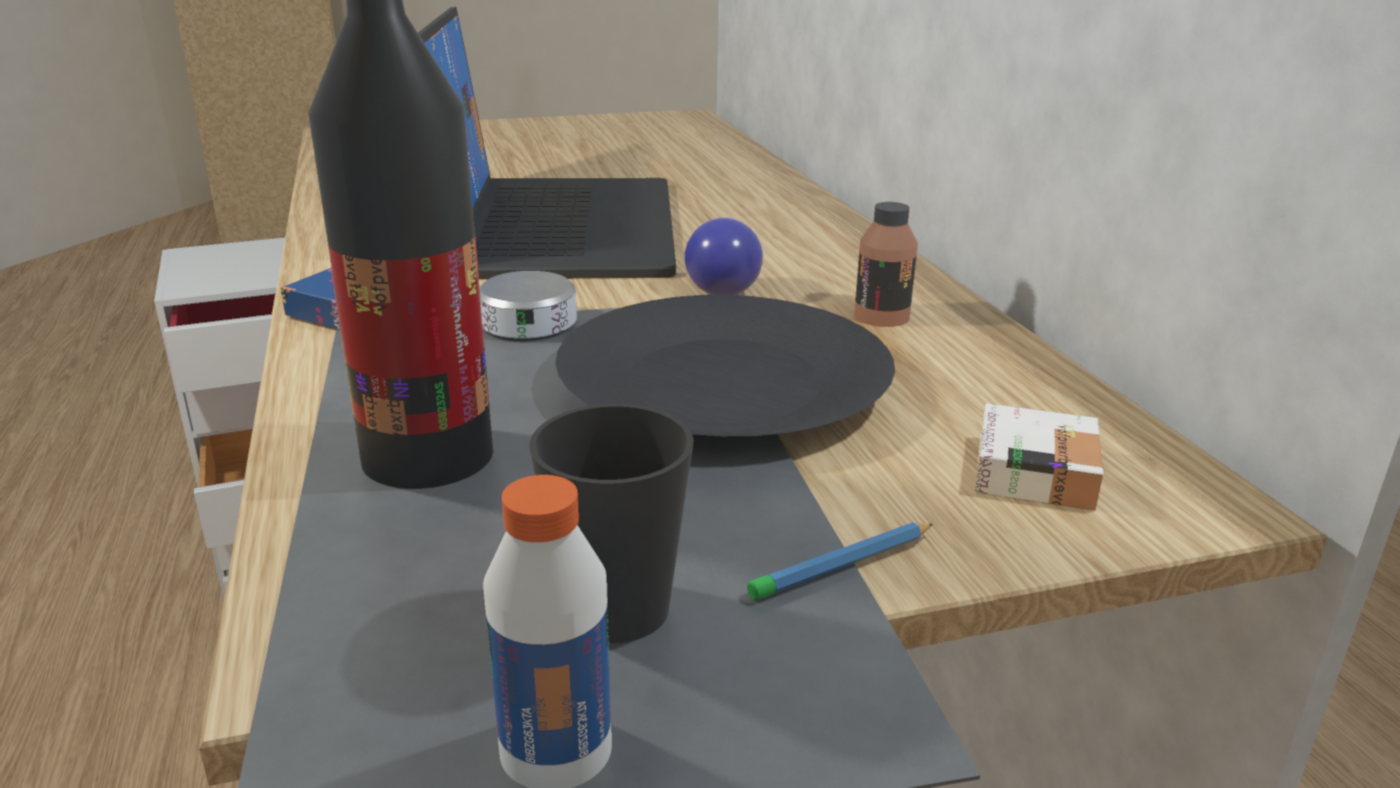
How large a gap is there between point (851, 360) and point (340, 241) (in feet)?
1.317

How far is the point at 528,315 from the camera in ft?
2.904

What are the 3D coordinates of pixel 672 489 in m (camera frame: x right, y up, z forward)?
(-0.013, -0.046, 0.515)

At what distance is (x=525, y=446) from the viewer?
73.7 centimetres

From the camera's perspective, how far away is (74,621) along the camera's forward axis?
1.768 meters

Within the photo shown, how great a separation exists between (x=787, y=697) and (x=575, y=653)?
0.132 meters

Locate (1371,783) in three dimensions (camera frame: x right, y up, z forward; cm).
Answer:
(94.0, -54.5, 148.7)

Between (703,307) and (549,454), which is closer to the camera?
(549,454)

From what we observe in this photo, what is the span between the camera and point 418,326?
0.637 meters

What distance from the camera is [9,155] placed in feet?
10.583

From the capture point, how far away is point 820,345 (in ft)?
2.865

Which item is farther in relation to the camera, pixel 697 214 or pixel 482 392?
pixel 697 214

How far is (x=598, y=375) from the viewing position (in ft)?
2.671

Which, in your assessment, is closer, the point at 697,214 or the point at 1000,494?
the point at 1000,494

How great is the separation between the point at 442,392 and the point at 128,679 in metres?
1.299

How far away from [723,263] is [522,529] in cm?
57.4

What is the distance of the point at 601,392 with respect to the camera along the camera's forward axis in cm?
78.3
